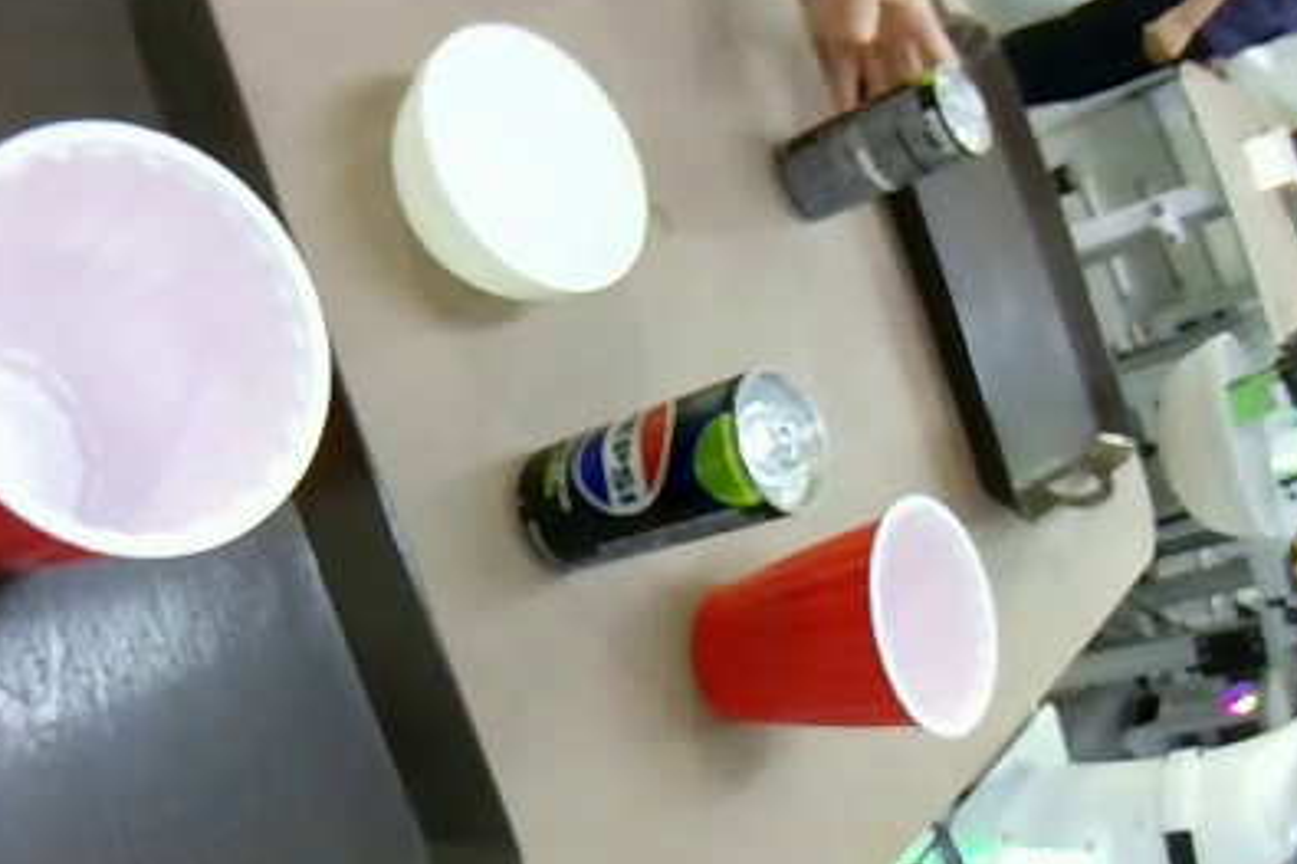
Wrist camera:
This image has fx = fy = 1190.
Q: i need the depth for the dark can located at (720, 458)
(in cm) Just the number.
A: 39.3
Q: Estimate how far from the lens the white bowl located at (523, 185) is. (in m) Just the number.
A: 0.469
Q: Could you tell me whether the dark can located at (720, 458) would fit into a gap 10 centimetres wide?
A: Yes
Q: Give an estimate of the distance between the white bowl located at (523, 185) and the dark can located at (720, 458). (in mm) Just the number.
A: 155
